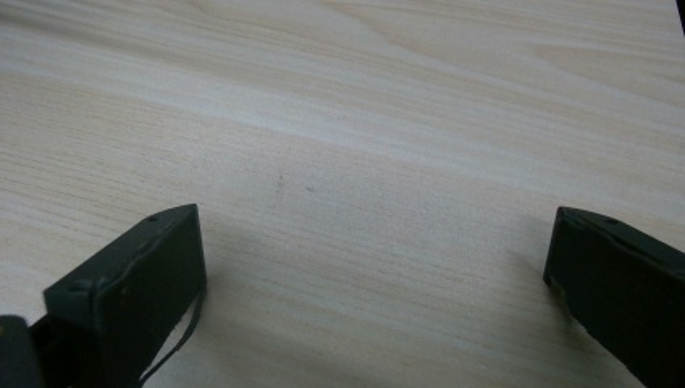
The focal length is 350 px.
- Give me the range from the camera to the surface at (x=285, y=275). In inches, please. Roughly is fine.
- It's roughly 4 inches from the lens.
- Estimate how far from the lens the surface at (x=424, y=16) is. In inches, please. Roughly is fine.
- I'd say 6 inches.
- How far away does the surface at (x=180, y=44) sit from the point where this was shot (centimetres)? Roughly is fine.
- Somewhere near 14 centimetres.
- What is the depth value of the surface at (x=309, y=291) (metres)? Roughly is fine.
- Looks like 0.09 metres.
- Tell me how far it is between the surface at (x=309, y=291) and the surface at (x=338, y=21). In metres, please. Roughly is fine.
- About 0.11 metres apart.
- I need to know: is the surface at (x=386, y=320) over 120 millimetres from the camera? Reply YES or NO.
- NO
